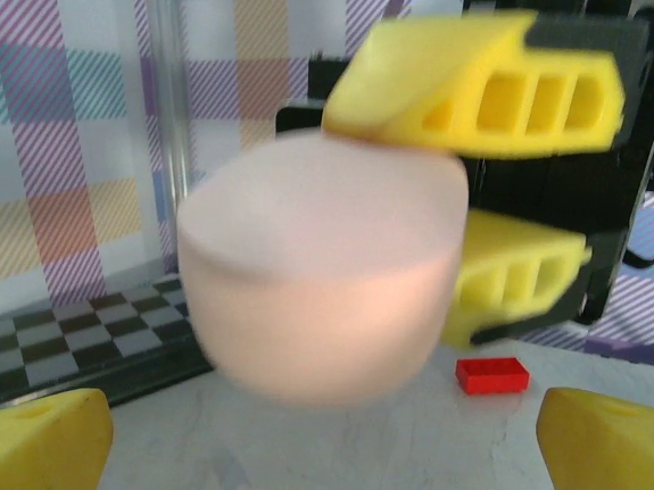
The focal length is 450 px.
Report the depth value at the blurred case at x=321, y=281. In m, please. 0.051 m
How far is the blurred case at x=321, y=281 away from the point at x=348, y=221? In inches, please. 0.5 in
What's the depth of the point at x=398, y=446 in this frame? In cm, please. 38.1 cm
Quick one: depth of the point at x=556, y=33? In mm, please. 80 mm
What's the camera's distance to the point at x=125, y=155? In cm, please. 67.1 cm
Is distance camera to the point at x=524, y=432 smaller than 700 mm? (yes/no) yes
